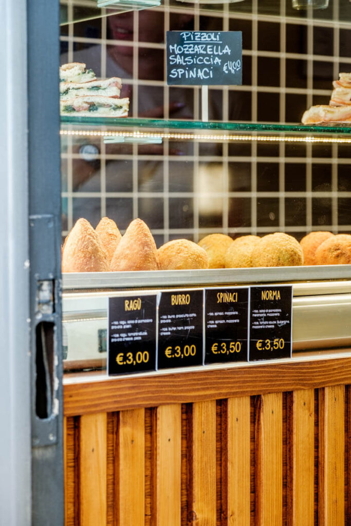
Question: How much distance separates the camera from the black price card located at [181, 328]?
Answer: 156.9 centimeters.

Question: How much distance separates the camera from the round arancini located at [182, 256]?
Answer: 169.7 centimeters.

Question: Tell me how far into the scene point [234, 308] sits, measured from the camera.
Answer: 160.9 centimeters.

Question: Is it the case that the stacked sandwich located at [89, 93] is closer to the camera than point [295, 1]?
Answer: Yes.

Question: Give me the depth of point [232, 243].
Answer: 182.8 centimeters.

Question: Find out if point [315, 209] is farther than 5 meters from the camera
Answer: No.

